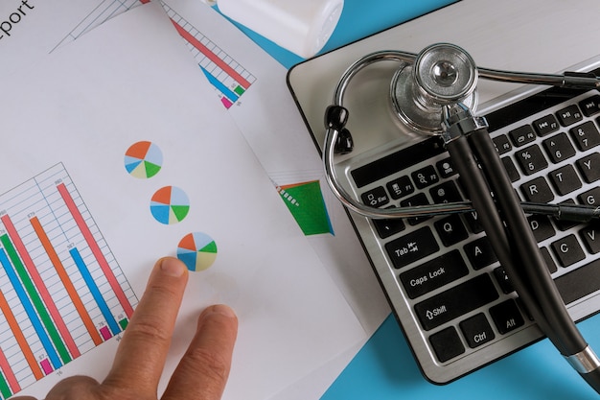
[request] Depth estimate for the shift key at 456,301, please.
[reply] Looks like 41.3cm.
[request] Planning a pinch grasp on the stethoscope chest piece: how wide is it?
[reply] About 4.2cm, judging by the image.
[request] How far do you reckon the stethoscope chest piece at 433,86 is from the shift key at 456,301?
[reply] Roughly 11.5cm in a straight line.
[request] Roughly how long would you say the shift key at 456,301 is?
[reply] Around 4.3cm long.
